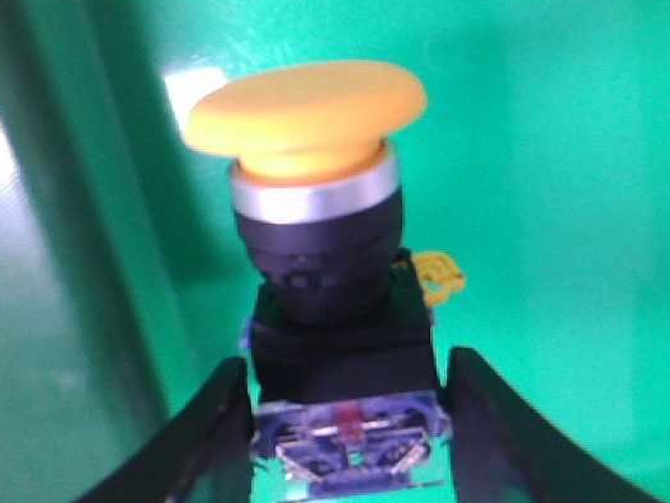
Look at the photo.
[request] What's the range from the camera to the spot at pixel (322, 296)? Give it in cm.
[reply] around 10 cm
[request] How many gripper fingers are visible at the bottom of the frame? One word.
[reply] Two
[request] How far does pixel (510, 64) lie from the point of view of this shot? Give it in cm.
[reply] around 19 cm
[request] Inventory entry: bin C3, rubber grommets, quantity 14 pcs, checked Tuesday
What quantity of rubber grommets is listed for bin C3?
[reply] The entry lists 14 pcs of rubber grommets.
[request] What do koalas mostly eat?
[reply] Eucalyptus leaves
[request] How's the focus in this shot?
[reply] Soft and a bit blurry
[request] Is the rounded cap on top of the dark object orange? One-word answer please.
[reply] Yes
